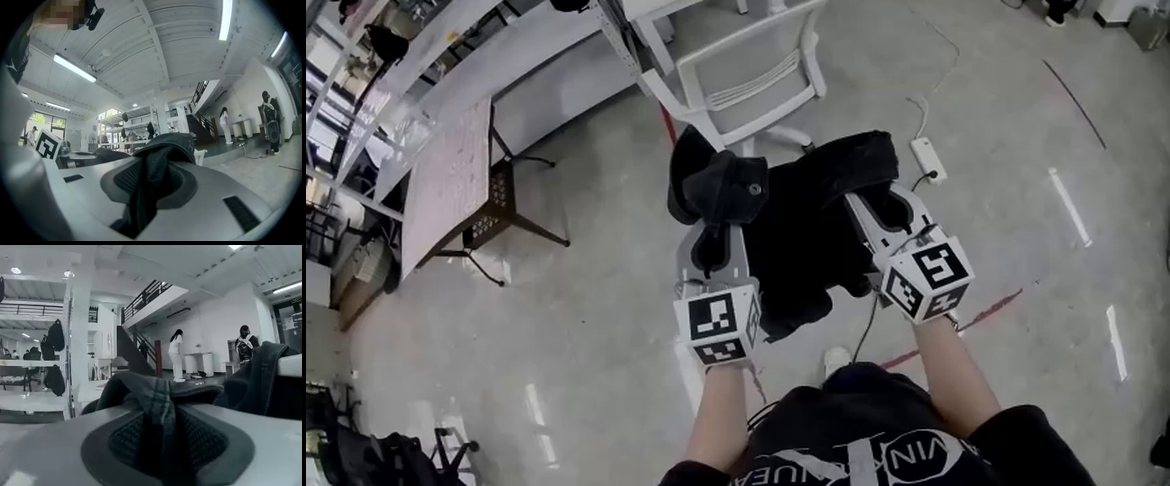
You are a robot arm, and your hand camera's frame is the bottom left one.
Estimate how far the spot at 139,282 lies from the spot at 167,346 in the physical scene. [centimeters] That's roughly 498 cm.
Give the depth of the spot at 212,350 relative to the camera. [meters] Around 3.84 m.
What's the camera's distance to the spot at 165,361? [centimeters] The spot at 165,361 sits about 579 cm away.
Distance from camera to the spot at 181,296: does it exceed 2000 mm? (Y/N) Y
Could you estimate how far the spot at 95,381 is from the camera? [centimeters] I'd estimate 169 cm.
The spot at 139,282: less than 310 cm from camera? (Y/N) N
